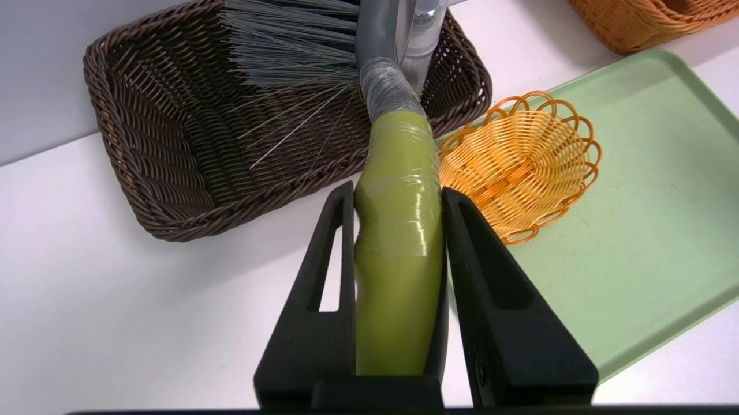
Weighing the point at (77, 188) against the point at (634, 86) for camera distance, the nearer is the point at (77, 188).
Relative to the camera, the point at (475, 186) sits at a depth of 365 mm.
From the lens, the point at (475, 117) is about 300 mm away.
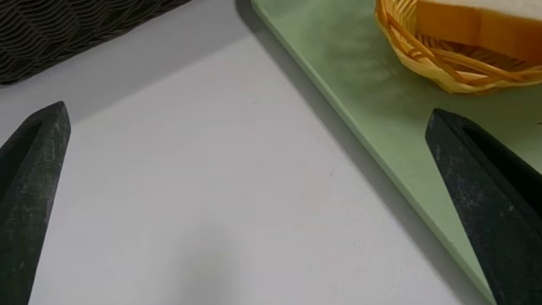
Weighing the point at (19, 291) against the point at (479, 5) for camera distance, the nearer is the point at (19, 291).
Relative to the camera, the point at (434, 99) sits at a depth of 280 mm.
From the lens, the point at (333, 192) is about 257 mm away.
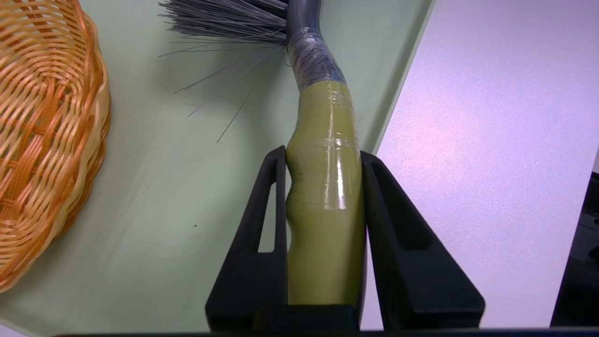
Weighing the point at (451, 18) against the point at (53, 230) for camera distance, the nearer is the point at (53, 230).
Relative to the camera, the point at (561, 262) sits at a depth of 191 mm.
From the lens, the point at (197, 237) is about 188 mm away.
